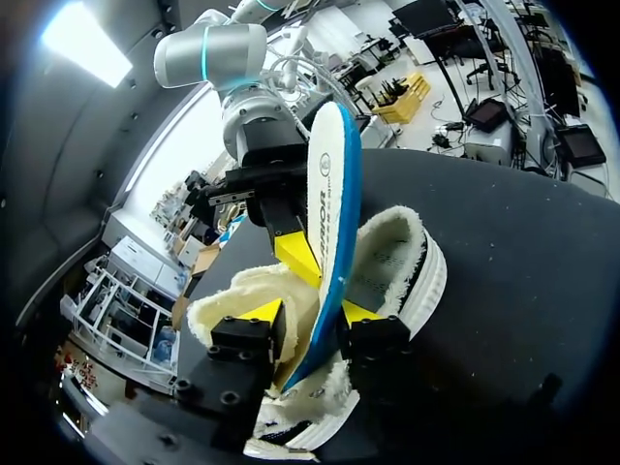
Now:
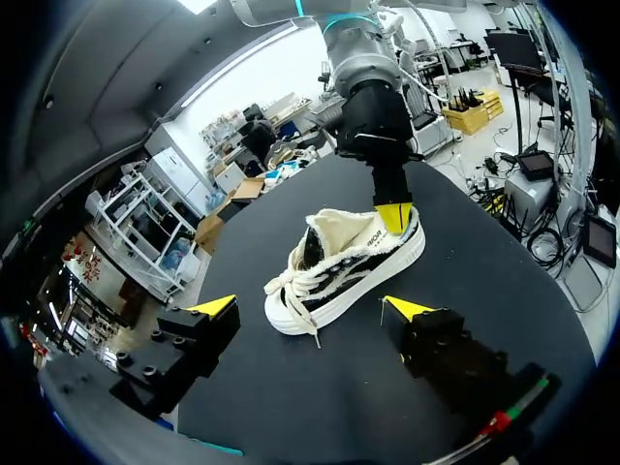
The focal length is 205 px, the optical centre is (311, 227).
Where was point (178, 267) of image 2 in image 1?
[171, 357]
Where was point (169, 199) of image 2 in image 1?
[139, 289]
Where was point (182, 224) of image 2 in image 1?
[160, 312]
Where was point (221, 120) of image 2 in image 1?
[167, 196]
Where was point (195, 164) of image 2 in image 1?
[154, 247]
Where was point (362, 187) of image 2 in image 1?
hidden
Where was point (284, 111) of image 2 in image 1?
[223, 170]
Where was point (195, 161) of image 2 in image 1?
[153, 244]
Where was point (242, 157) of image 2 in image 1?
[197, 228]
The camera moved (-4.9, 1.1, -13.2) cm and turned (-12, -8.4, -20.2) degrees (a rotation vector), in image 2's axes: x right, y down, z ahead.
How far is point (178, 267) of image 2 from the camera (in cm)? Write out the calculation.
Match in image 1: (171, 357)
Lens distortion: too large to triangulate
Estimated depth ~ 261.9 cm
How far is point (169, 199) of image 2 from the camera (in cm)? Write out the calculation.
Match in image 1: (139, 289)
Lens distortion: too large to triangulate
Estimated depth ~ 329.0 cm
